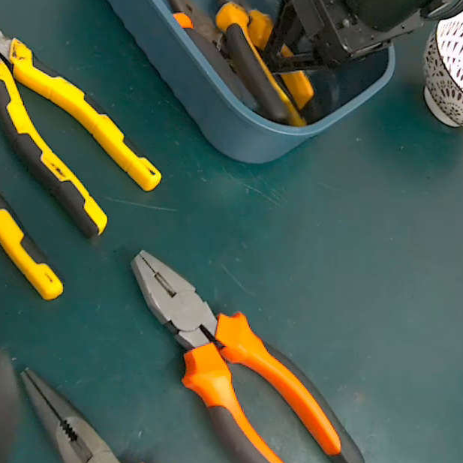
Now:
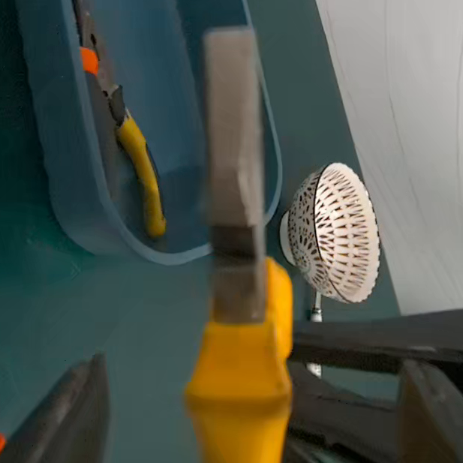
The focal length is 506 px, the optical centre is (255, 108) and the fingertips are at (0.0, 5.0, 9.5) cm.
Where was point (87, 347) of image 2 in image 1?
[283, 239]
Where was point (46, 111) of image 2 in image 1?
[171, 75]
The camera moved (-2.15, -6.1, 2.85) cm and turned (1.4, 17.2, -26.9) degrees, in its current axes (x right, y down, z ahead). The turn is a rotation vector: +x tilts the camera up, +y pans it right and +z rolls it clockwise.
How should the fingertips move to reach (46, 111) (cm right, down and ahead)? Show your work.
Match in image 1: (171, 75)
Lens distortion: small
With the camera's turn undone = (171, 75) rotated by (-1.4, -17.2, 26.9) degrees = (33, 9)
Disparity in y = 9 − 111 = -102 px
Pixels from centre = 9 − 108 = -99 px
Depth = (focal length × move down − pixels from centre × move ahead) / disparity = (506 × (-6.1) − (-99) × 2.85) / (-102) = (-3086.6 − (-282.15)) / (-102) = -2804.45 / (-102) = 27.5 cm
Right of the camera = (x − centre x) × depth / focal length = (46 − 255) × 27.5 / 506 = -11.4 cm
Down from the camera = (y − centre y) × depth / focal length = (111 − 108) × 27.5 / 506 = 0.2 cm
Offset = (right, down, depth) − fingertips = (-11.4, 0.2, 27.5) − (0.0, 5.0, 9.5) = (-11.4, -4.8, 18.0) cm
Would the fingertips close on that exact spot? no
